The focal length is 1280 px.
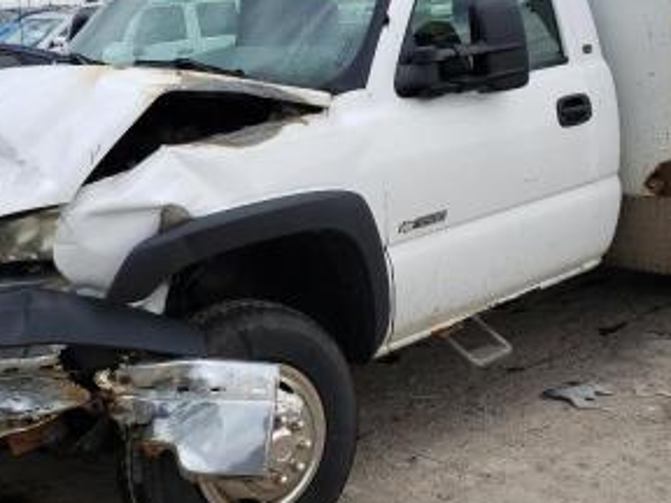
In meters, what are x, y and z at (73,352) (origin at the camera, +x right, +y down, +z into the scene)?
(-0.72, 0.28, 3.51)

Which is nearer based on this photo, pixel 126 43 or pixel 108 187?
pixel 108 187

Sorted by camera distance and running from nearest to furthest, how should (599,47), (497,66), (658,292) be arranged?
(497,66) → (599,47) → (658,292)

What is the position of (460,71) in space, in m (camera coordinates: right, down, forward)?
(0.43, -0.63, 4.48)

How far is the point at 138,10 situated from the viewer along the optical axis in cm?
531

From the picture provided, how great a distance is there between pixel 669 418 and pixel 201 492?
225 centimetres

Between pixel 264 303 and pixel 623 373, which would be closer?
pixel 264 303

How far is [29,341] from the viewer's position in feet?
11.1

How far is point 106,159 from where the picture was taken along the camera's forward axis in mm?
3856

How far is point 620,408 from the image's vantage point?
5.37m

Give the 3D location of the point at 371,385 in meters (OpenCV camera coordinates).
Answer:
(0.16, 0.60, 5.75)

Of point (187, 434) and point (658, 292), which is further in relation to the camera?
point (658, 292)

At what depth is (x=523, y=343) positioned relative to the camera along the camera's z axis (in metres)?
6.32

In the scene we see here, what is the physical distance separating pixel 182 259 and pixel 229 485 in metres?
0.76

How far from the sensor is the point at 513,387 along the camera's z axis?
18.6 ft

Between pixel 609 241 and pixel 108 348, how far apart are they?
2783mm

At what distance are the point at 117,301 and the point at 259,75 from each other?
1.26 m

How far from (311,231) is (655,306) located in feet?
10.9

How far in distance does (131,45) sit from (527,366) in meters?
2.33

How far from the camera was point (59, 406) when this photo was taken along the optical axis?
3453 millimetres

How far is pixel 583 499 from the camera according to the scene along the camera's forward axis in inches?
176

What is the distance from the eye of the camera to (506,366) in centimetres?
596

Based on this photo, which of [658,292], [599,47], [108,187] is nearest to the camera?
[108,187]
